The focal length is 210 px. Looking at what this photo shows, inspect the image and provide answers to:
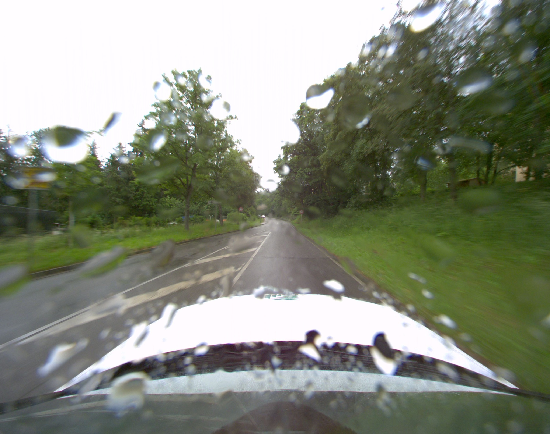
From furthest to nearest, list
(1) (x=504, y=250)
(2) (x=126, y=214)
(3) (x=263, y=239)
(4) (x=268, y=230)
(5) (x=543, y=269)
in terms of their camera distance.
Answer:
(2) (x=126, y=214) > (4) (x=268, y=230) > (3) (x=263, y=239) > (1) (x=504, y=250) > (5) (x=543, y=269)

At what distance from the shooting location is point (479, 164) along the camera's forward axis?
22.8m

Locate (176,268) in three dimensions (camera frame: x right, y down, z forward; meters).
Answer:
(-3.17, 1.60, 6.35)

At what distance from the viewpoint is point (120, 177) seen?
4584 cm

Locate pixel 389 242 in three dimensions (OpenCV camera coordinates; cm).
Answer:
(450, 108, 835)

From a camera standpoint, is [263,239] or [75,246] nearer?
[75,246]

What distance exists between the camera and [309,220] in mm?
46847

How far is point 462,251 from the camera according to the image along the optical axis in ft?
17.9

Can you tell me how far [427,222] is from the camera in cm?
811

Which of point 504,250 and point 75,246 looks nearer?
point 504,250

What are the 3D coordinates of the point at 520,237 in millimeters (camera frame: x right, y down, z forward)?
(5808, 522, 4951)

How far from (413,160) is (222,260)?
31.2ft

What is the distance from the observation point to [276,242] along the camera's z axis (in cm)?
1256

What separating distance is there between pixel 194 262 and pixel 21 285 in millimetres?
4067

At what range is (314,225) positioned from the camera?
34646 millimetres

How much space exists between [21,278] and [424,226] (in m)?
12.7

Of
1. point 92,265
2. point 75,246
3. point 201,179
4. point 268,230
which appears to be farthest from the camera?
point 268,230

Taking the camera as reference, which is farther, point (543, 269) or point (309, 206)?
point (309, 206)

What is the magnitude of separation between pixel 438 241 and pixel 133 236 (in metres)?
16.8

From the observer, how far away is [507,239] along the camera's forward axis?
514 cm

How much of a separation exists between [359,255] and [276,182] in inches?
1951

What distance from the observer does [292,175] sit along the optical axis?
2726 cm

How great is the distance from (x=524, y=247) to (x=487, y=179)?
1166 inches
